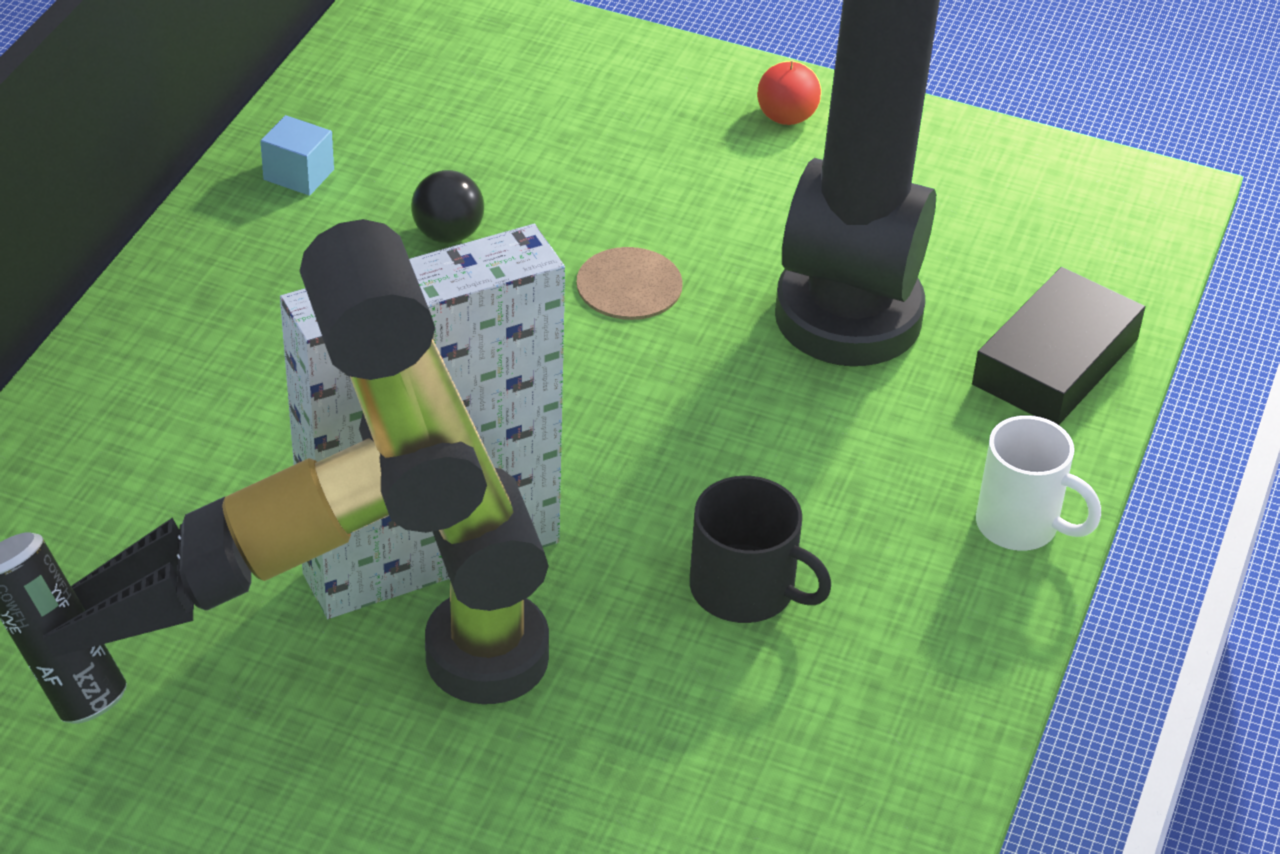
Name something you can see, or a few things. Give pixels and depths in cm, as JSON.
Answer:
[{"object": "block", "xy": [297, 155], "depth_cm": 234.4}, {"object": "mug", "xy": [1030, 485], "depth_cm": 202.7}]

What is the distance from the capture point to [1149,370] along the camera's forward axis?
2241 millimetres

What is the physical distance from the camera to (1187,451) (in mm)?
3078

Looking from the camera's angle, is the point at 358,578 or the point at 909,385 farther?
the point at 909,385

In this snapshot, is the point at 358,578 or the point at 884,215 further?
the point at 884,215

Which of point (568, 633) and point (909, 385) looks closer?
point (568, 633)

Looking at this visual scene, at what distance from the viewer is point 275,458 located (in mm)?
2124

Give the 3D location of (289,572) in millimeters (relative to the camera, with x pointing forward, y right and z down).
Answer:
(2033, -280, 116)

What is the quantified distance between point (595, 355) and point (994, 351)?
346 mm

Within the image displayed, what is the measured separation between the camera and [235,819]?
1.86 m

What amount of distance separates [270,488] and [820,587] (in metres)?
0.45

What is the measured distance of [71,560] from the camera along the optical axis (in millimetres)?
2033

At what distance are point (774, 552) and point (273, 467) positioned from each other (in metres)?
0.44

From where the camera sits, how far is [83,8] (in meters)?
2.14

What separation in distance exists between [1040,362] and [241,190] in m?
0.76

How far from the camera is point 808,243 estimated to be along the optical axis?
217.0 cm

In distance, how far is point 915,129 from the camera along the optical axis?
2.11m

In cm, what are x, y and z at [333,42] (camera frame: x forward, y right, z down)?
(254.6, -30.6, -38.4)
